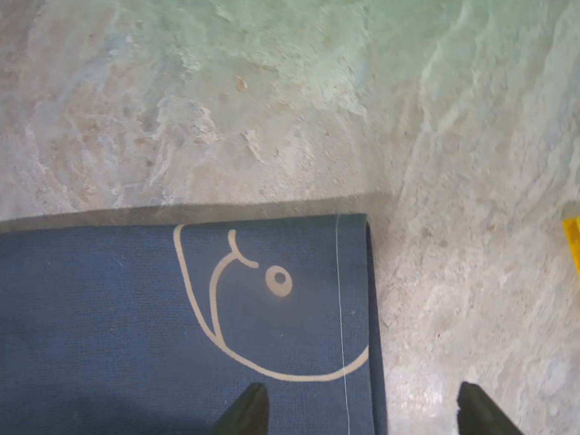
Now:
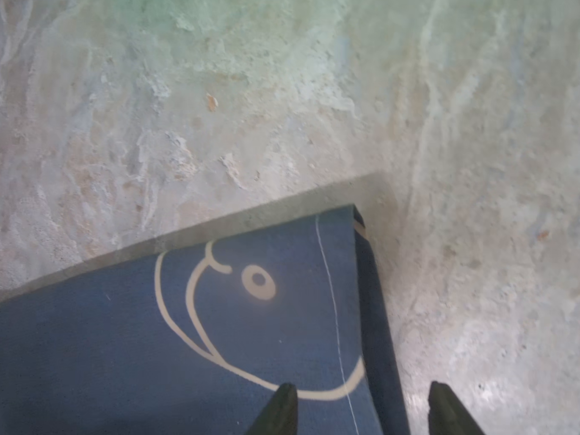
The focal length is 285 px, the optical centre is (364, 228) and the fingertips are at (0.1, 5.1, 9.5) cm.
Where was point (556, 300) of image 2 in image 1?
[495, 274]
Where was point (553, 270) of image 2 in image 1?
[495, 253]
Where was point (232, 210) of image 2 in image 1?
[247, 179]
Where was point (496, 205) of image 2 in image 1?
[462, 203]
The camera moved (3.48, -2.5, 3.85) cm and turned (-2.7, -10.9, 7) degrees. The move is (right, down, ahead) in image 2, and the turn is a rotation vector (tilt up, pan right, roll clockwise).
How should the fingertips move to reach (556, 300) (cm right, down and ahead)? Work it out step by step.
Match in image 1: (495, 274)
Lens distortion: small
Without the rotation = (495, 274) rotated by (2.7, 10.9, -7) degrees = (571, 243)
Parallax in y = 243 − 300 = -57 px
Pixels from centre = 243 − 228 = 15 px
Depth = (focal length × move down − pixels from centre × move ahead) ÷ parallax = (285 × (-2.5) − 15 × 3.85) ÷ (-57) = (-712.5 − 57.75) ÷ (-57) = -770.25 ÷ (-57) = 13.5 cm
Right of the camera ≈ 9.1 cm
Down from the camera ≈ 3.2 cm
Offset = (right, down, depth) − fingertips = (9.1, 3.2, 13.5) − (0.1, 5.1, 9.5) = (9.0, -1.9, 4.0) cm
Between the fingers? no
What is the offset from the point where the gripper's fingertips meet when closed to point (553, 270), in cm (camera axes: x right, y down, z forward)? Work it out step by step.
Match in image 1: (495, 253)
Lens distortion: small
Without the rotation = (495, 253) rotated by (2.7, 10.9, -7) degrees = (569, 220)
Parallax in y = 220 − 270 = -50 px
Pixels from centre = 220 − 228 = -8 px
Depth = (focal length × move down − pixels from centre × move ahead) ÷ parallax = (285 × (-2.5) − (-8) × 3.85) ÷ (-50) = (-712.5 − (-30.8)) ÷ (-50) = -681.7 ÷ (-50) = 13.6 cm
Right of the camera = (x − centre x) × depth ÷ focal length = (553 − 364) × 13.6 ÷ 285 = 9.0 cm
Down from the camera = (y − centre y) × depth ÷ focal length = (270 − 228) × 13.6 ÷ 285 = 2.0 cm
Offset = (right, down, depth) − fingertips = (9.0, 2.0, 13.6) − (0.1, 5.1, 9.5) = (8.9, -3.1, 4.1) cm
Between the fingers? no
